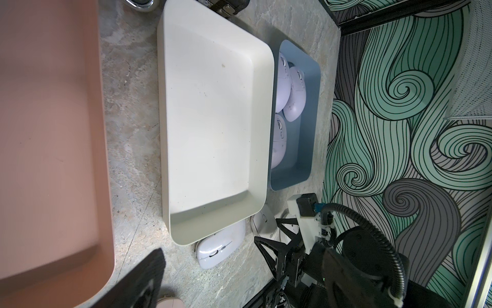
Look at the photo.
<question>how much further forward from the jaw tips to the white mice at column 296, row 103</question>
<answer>12.8 in</answer>
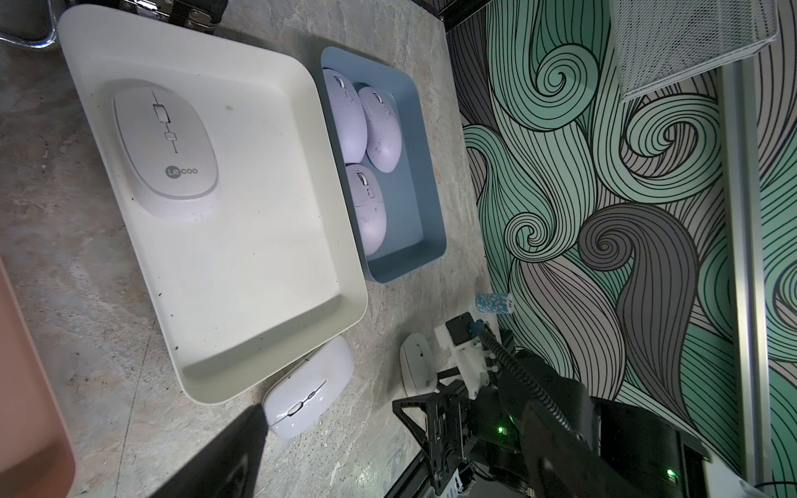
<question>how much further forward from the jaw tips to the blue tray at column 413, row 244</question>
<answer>14.1 in</answer>
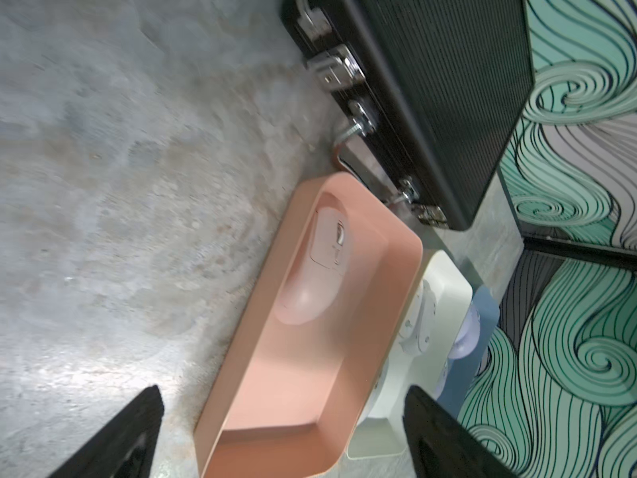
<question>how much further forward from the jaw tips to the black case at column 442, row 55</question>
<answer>7.7 in</answer>
